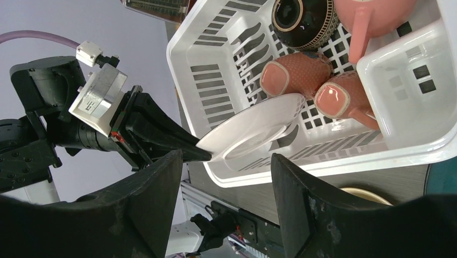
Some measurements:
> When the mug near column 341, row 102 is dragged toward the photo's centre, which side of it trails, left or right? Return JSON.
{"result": "right"}
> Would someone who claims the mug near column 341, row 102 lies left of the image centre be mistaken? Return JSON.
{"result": "yes"}
